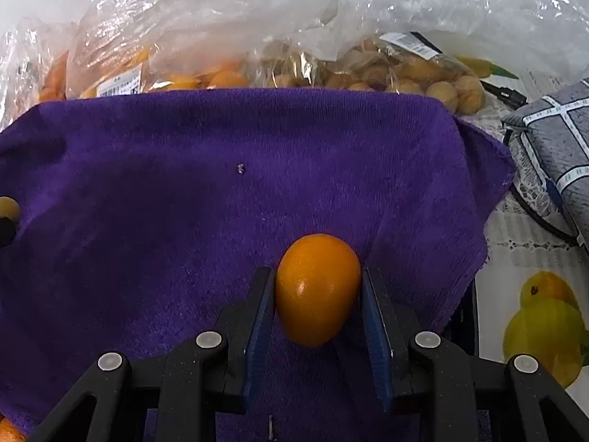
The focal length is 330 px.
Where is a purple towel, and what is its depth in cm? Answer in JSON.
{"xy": [154, 204], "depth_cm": 17.7}
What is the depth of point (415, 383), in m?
0.065
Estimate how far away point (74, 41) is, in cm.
21.7
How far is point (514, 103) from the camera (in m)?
0.203
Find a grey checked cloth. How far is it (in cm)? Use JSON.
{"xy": [575, 134], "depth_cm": 14.2}
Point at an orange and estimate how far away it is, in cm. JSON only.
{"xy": [318, 274], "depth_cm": 10.7}
